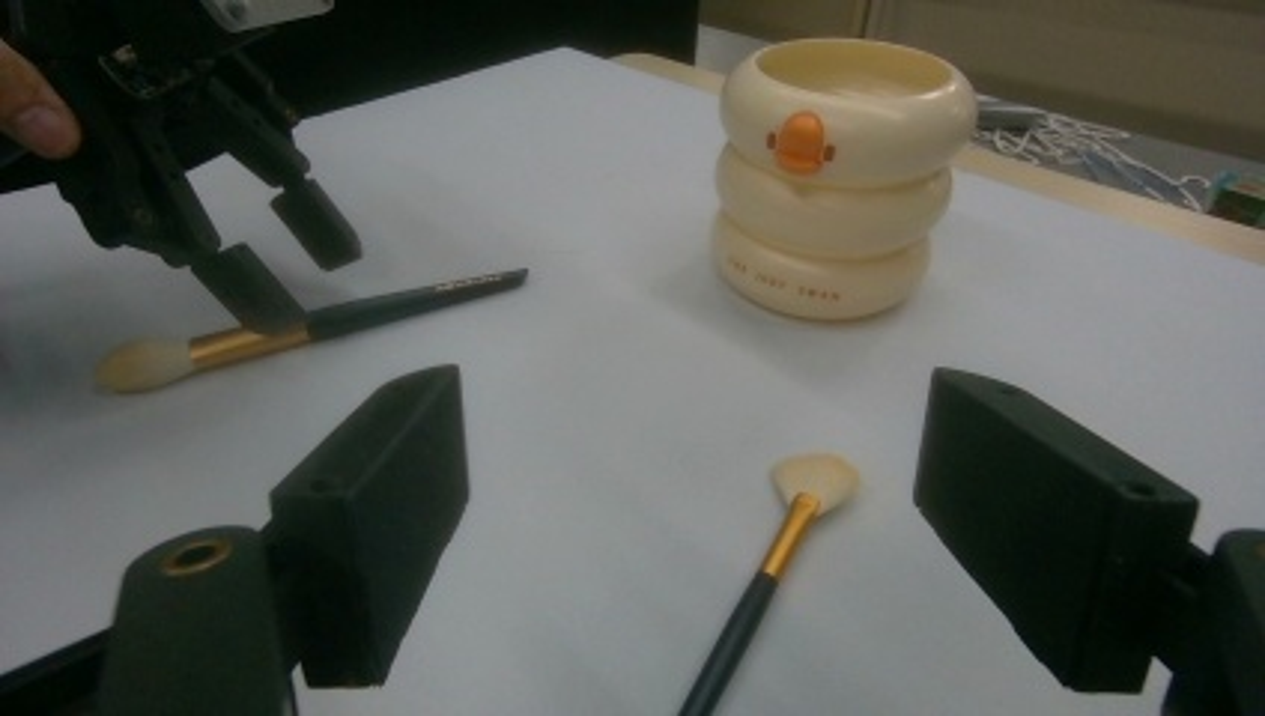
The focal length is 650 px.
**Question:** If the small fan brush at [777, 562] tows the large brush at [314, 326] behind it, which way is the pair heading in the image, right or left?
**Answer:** right

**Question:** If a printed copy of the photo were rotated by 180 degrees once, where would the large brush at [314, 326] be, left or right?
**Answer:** right

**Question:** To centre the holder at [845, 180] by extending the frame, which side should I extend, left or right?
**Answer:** right

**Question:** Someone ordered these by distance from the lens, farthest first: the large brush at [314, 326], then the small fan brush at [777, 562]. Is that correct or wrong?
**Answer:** correct

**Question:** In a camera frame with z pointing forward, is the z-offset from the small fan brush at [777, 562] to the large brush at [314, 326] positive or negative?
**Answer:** positive

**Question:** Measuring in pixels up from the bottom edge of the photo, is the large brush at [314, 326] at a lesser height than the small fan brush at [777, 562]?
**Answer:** no

